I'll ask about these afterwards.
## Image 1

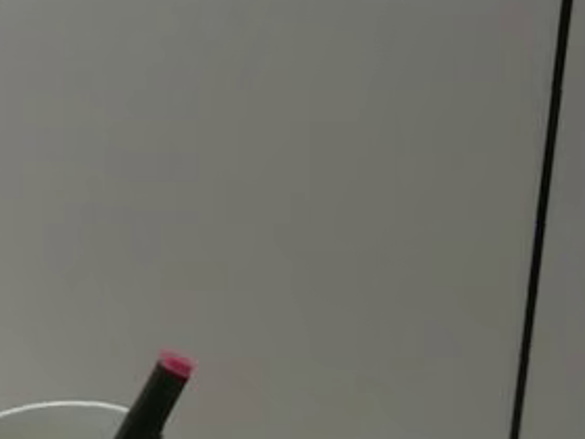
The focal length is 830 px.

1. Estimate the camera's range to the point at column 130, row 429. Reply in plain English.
32 cm or so.
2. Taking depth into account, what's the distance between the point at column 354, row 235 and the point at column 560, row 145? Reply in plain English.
I get 9 cm.
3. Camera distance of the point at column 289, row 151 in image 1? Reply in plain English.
38 cm.
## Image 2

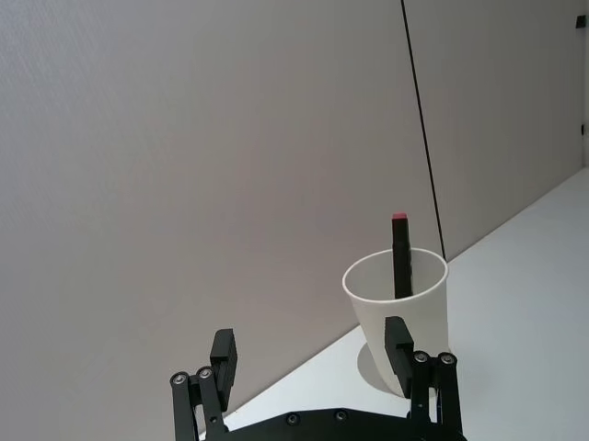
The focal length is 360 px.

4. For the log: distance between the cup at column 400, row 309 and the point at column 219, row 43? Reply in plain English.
Roughly 26 cm in a straight line.
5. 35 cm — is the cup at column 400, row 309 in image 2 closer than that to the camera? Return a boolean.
True
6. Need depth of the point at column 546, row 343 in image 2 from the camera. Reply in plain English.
34 cm.
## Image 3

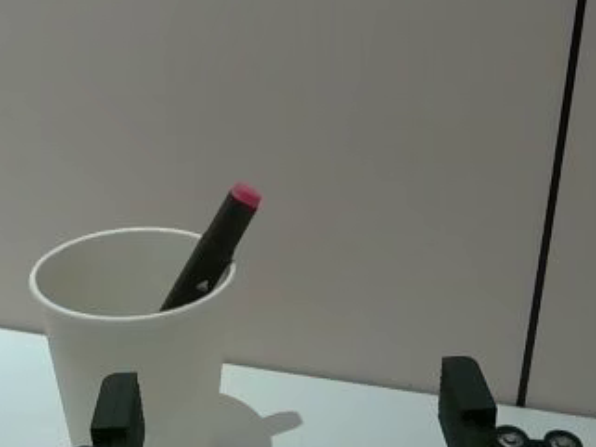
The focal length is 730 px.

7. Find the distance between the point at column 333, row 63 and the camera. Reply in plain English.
About 37 cm from the camera.
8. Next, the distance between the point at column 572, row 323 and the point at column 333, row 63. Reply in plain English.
~19 cm
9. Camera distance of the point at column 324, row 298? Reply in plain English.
42 cm from the camera.
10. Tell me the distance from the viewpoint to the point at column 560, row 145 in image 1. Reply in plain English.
36 cm, roughly.
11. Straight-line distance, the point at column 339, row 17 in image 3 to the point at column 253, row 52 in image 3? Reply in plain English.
approx 5 cm
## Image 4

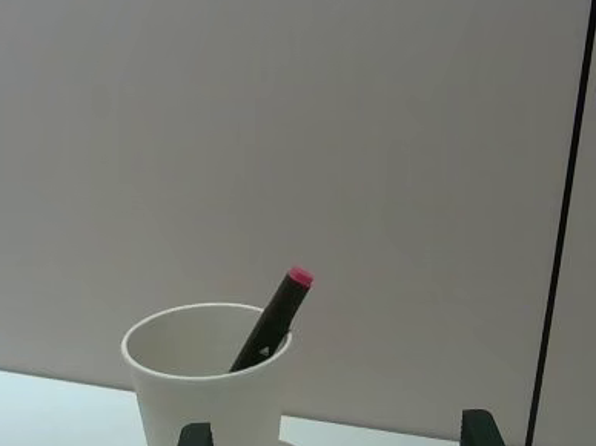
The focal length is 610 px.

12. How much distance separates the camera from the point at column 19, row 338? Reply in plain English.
About 49 cm.
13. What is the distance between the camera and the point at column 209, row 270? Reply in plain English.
42 cm or so.
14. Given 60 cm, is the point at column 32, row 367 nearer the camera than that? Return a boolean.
True
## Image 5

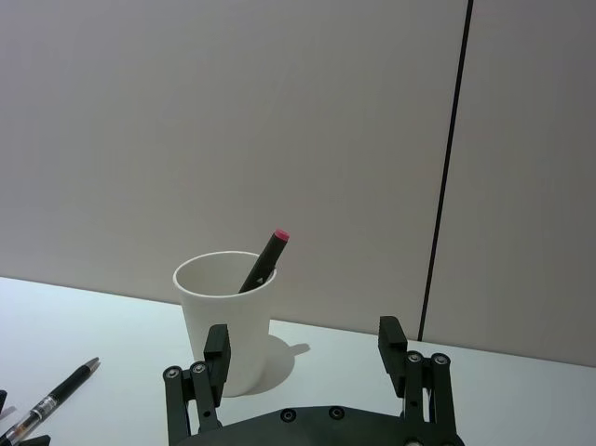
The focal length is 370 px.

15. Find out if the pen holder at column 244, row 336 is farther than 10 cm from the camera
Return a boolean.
True
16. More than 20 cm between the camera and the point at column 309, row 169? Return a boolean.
True
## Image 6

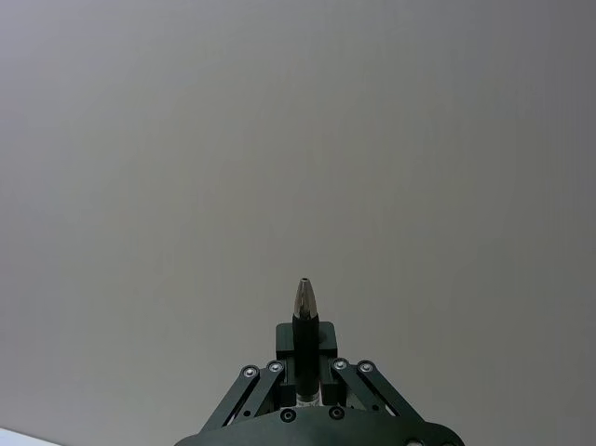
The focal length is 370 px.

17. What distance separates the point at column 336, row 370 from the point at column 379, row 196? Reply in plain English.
The distance is about 15 cm.
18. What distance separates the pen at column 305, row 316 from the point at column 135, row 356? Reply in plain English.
About 32 cm, straight-line.
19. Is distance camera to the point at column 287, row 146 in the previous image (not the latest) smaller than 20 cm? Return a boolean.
False
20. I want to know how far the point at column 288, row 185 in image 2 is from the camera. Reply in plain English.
Depth: 36 cm.
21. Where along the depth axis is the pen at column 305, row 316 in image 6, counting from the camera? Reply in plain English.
The camera is 15 cm from the pen at column 305, row 316 in image 6.
